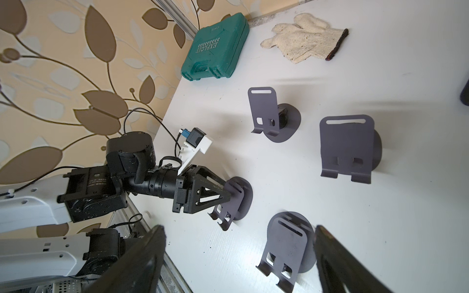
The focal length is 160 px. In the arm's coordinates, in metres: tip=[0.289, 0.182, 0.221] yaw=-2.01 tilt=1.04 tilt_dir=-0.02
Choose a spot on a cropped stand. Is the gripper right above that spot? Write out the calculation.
Cropped stand: at (276, 119)
Where the gripper would land: (318, 232)
Offset right in the picture ≈ -0.027 m
Offset up in the picture ≈ 0.170 m
Picture right, in the arm's axes = (cos(yaw), sin(yaw)) = (cos(-2.01), sin(-2.01)) = (-0.425, -0.905)
Picture up, in the arm's axes = (-sin(yaw), cos(yaw)) = (0.905, -0.425)
Move = offset right · picture right + offset up · picture up = -0.027 · (-0.425, -0.905) + 0.170 · (0.905, -0.425) = (0.165, -0.048) m
Target = tip + move = (0.289, 0.182) + (0.165, -0.048) = (0.454, 0.134) m
Distance to move = √(0.165² + (-0.048)²) = 0.172 m
Lined up (within 0.02 m)? 0.172 ≥ 0.02, so no
